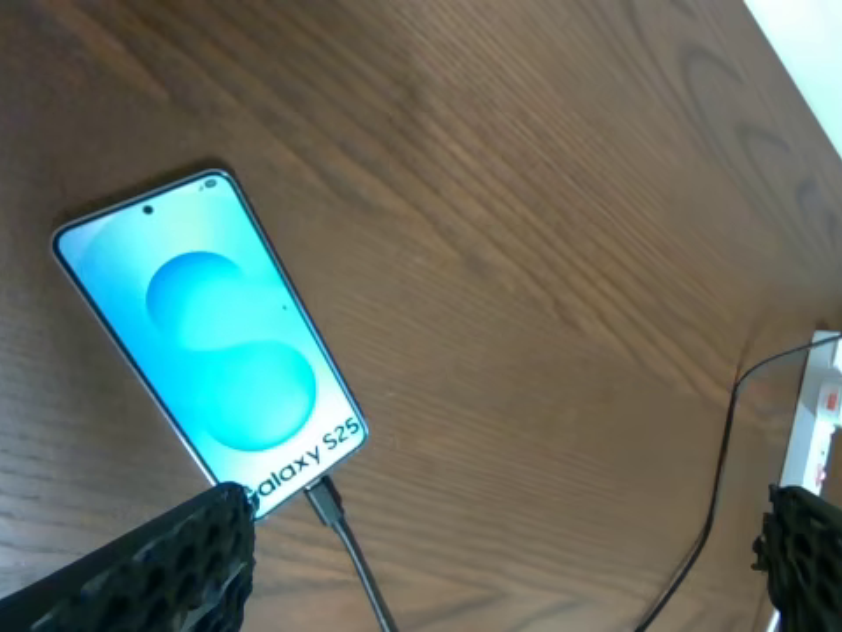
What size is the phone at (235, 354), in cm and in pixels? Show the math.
True size ≈ 14.3 cm
Endpoints: (132, 198), (317, 476)
Size in pixels = sqrt((317 - 132)^2 + (476 - 198)^2) = 334 px
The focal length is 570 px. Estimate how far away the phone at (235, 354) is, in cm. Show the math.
Distance from the camera = focal length * true size / size in pixels = 570 * 14.3 / 334 = 24.4 cm
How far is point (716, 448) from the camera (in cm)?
53.4
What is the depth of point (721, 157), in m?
0.51
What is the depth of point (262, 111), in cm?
25.5
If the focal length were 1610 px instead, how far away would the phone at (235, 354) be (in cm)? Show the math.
Distance from the camera = focal length * true size / size in pixels = 1610 * 14.3 / 334 = 68.9 cm
